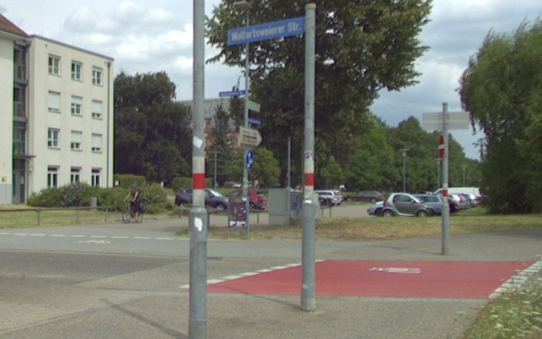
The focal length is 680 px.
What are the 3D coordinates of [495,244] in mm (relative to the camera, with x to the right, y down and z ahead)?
(6055, 2017, 20668)

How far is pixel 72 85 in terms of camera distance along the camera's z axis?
2030 inches

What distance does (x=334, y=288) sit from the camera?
10.6 meters

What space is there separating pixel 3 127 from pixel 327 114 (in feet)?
92.4

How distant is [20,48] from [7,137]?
268 inches

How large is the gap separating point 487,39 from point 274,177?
747 inches

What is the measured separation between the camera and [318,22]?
21.7m

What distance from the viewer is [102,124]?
55.5 metres

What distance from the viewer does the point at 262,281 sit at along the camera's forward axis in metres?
11.3

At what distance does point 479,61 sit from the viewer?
41.2 m

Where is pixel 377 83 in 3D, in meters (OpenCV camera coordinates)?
(3.37, -2.75, 23.79)

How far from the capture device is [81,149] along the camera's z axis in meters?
52.7

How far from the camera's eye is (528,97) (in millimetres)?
39347

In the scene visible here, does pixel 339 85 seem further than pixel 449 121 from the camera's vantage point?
Yes

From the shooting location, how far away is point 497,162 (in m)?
43.1

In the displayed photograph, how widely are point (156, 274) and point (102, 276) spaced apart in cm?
94

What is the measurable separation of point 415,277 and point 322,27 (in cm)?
1037

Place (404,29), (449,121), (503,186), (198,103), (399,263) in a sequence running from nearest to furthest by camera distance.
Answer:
(198,103) → (399,263) → (449,121) → (404,29) → (503,186)

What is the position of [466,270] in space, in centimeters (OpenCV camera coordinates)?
(356, 186, 1387)

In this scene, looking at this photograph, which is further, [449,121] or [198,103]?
[449,121]

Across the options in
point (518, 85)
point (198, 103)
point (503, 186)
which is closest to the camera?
point (198, 103)

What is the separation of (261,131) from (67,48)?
104 feet

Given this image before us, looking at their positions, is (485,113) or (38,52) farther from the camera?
(38,52)
